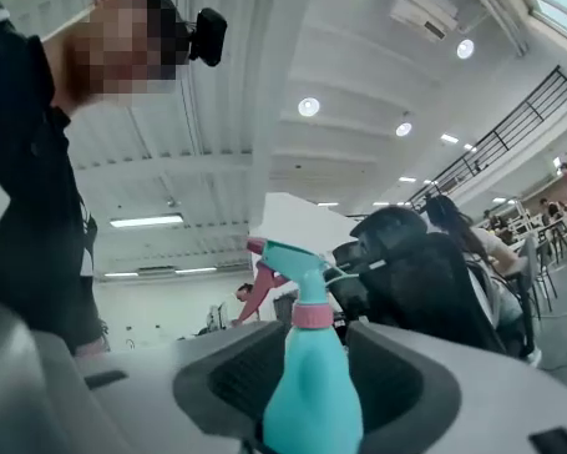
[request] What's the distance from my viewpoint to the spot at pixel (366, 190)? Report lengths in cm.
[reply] about 738.8 centimeters
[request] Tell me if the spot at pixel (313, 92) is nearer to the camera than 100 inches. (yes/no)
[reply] no
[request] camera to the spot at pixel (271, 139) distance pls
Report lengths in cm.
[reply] about 178.5 centimeters
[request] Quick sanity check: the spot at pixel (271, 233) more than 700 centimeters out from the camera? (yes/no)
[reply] no
